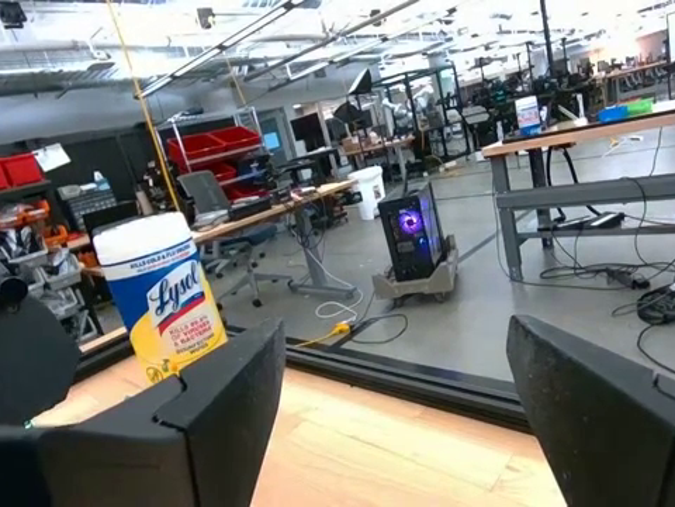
(1) Would you say the spot at 629,189 or the spot at 293,275 is farther from the camera? Answer in a sentence.
Solution: The spot at 293,275 is deeper.
(2) Need to know the nearer one: the spot at 362,30 or the spot at 238,449. Answer in a sentence.
Solution: That's the spot at 238,449.
(3) I'm trying to tell which is farther from the camera, the spot at 303,144 or the spot at 535,200. Tell me briefly.
Solution: Looks like the spot at 303,144.
(4) how far away is the spot at 346,65 from the spot at 238,449
Give it in metres. Tell me briefly.
Solution: Around 5.32 meters.
